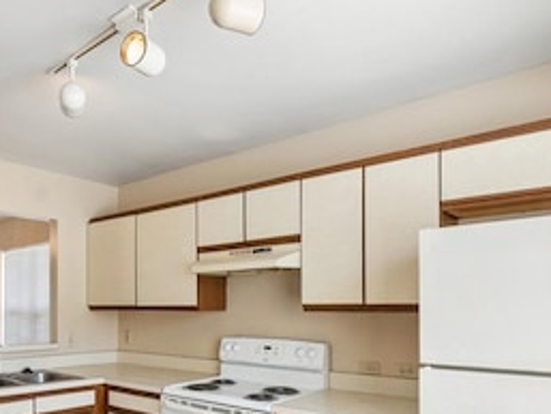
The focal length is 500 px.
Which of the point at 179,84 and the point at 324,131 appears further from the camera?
the point at 324,131

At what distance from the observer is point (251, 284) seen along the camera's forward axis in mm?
3327

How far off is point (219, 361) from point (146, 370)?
662 millimetres

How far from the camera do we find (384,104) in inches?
116

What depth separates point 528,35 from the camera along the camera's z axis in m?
2.37

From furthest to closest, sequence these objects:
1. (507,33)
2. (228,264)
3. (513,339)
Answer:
(228,264) → (507,33) → (513,339)

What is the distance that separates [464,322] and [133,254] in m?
2.36

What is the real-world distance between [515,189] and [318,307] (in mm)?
984

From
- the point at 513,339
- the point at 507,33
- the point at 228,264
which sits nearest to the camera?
the point at 513,339

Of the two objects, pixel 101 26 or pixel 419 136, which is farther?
pixel 419 136

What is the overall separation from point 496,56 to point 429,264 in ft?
3.41

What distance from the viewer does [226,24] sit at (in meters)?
1.58

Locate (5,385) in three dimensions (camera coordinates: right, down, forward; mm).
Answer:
(-1746, 1142, 2789)

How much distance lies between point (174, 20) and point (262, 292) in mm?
1828

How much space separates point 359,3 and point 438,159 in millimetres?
800

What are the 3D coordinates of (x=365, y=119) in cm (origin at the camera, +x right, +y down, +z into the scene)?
(44, -44, 311)

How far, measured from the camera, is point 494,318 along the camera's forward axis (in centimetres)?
184

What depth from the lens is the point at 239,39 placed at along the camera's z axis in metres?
2.15

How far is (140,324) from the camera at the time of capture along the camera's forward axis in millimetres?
3841

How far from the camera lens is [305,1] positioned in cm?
195

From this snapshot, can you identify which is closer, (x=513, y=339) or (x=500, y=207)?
(x=513, y=339)

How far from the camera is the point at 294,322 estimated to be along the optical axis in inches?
123

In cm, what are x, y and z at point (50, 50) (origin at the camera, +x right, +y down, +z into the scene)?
(-95, -63, 205)
